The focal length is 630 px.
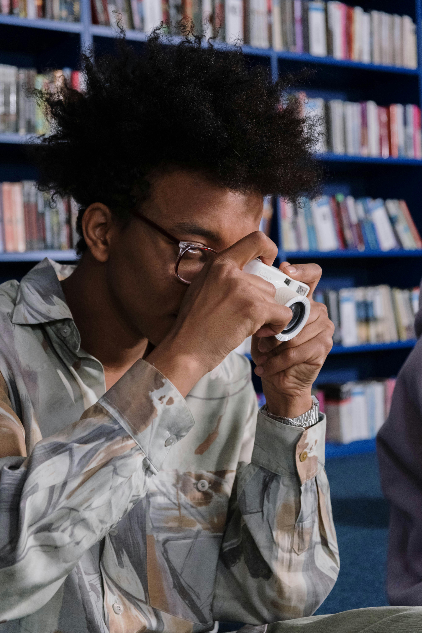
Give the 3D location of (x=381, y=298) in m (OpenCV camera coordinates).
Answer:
(0.95, -0.10, 3.49)

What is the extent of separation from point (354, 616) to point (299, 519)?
0.64 ft

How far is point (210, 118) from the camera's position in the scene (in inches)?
38.1

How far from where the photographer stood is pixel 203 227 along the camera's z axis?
37.7 inches

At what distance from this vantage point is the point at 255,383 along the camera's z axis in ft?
10.3

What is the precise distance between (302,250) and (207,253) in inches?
89.9

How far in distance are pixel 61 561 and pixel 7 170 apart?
8.07ft

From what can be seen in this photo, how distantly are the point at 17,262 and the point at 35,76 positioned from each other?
0.80 m

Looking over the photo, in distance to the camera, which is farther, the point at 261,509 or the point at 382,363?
the point at 382,363

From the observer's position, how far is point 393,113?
3.46 meters

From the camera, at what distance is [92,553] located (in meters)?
0.94

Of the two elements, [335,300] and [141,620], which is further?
[335,300]

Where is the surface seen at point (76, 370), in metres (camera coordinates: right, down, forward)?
(-0.22, 0.09, 1.03)

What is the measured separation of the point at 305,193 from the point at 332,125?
2.29 metres

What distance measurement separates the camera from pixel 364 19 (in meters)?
3.38

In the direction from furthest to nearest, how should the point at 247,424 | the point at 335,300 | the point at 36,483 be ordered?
the point at 335,300
the point at 247,424
the point at 36,483

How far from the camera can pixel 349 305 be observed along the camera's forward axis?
340 centimetres

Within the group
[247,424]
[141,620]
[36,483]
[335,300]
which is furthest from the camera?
[335,300]

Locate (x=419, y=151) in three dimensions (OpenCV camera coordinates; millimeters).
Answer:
(1181, -935, 3557)

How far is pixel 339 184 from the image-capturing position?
3752 millimetres

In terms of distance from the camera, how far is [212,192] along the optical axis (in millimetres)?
969

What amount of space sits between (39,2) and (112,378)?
203cm

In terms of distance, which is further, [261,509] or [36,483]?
[261,509]
